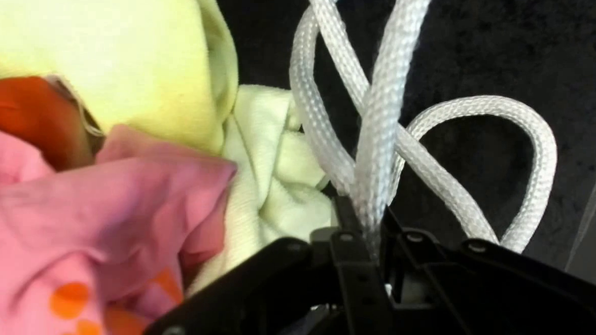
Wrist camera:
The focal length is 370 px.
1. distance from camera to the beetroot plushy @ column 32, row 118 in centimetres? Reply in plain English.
It's 19.1 cm away.
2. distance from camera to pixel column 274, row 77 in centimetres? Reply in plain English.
It's 27.5 cm away.
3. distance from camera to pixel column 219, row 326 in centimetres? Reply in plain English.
It's 8.7 cm away.
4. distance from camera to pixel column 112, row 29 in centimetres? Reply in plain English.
It's 19.8 cm away.
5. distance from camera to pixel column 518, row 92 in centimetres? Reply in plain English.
It's 28.8 cm away.
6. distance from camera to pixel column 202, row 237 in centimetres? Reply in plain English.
It's 20.8 cm away.
